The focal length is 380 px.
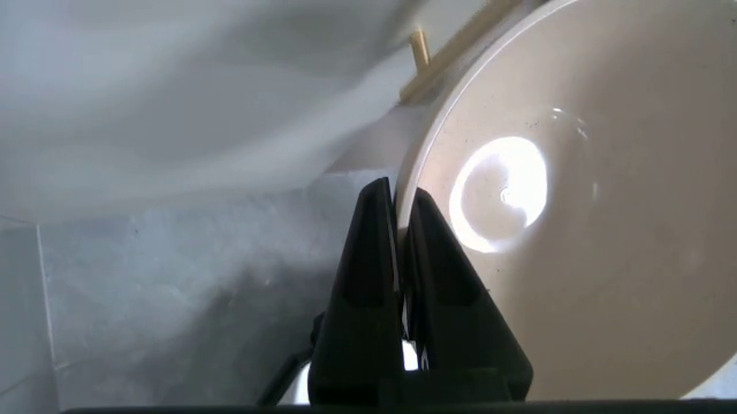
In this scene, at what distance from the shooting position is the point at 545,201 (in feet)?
0.571

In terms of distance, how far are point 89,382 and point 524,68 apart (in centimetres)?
74.6

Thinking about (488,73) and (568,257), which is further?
(568,257)

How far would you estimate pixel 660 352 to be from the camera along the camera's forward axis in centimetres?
14.8

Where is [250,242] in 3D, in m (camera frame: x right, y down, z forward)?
(-0.218, 0.058, 0.706)

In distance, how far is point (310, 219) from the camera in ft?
2.484

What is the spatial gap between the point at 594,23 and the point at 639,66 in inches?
1.26

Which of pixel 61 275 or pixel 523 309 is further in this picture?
pixel 61 275

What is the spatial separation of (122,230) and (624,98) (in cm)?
70.5

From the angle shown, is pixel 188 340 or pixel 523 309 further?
pixel 188 340

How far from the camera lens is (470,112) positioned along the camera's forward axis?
136mm

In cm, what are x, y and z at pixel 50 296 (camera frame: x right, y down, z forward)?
(-48.8, 13.2, 57.4)

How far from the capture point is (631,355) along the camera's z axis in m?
0.151

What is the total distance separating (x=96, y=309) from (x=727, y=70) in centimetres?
75.9

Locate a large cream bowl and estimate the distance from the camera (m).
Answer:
(599, 207), 0.170 m

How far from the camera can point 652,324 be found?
0.153m

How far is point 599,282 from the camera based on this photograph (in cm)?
16.7

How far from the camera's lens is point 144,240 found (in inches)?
25.04
